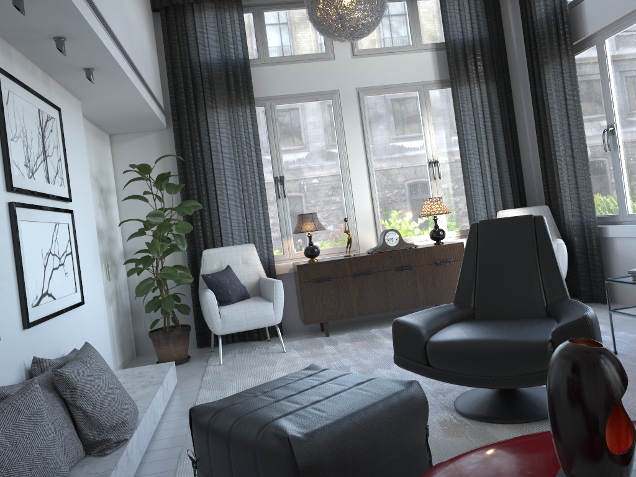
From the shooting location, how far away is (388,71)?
5.02 meters

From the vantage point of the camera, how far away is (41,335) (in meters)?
2.41

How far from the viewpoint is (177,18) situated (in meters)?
4.69

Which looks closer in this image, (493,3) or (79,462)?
(79,462)

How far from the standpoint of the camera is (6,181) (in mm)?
2244

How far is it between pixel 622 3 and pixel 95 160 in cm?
396

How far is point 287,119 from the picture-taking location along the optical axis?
491 cm

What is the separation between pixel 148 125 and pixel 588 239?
3655 millimetres

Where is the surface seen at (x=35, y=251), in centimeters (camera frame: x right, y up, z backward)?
(-124, -15, -242)

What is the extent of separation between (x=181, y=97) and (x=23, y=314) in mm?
2770

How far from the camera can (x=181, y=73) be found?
4.64 meters

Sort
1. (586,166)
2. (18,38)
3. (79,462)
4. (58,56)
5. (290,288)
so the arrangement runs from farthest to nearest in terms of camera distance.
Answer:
(290,288)
(586,166)
(58,56)
(18,38)
(79,462)

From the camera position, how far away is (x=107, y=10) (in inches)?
110

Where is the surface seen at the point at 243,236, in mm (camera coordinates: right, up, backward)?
(-626, -173, -4639)

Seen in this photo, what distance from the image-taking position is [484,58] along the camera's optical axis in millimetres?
5015

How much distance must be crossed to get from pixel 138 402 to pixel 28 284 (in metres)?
0.81

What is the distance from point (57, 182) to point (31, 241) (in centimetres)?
53

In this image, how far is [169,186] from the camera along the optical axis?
4.05m

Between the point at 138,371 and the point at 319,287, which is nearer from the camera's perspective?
the point at 138,371

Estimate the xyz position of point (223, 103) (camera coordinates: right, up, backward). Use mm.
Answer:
(-803, 958, -4667)

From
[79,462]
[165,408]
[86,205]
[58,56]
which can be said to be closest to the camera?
[79,462]

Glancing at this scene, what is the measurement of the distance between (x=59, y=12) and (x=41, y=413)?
1533 millimetres

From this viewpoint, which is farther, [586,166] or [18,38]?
[586,166]
